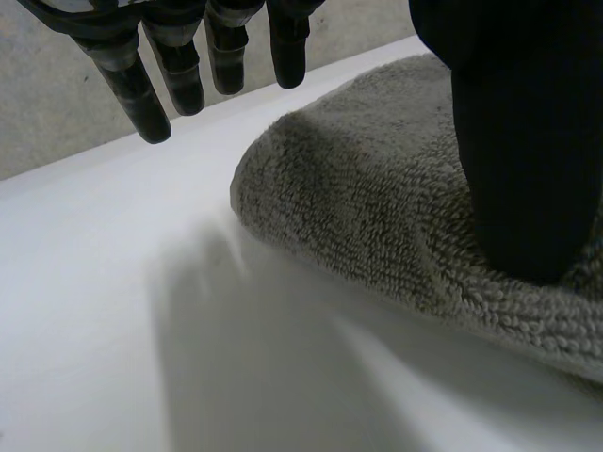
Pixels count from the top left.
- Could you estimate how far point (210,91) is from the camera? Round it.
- ~26 inches
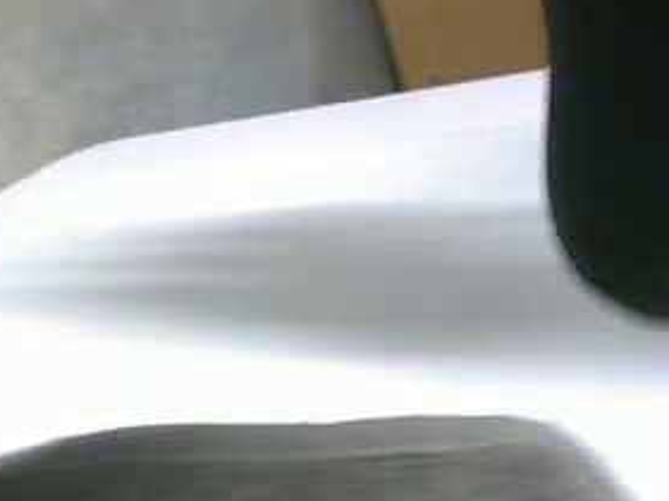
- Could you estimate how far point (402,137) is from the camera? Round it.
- ~23 inches
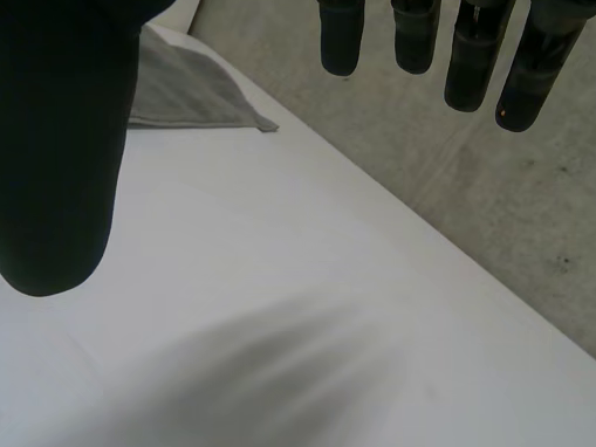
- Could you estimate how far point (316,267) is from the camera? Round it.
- ~16 inches
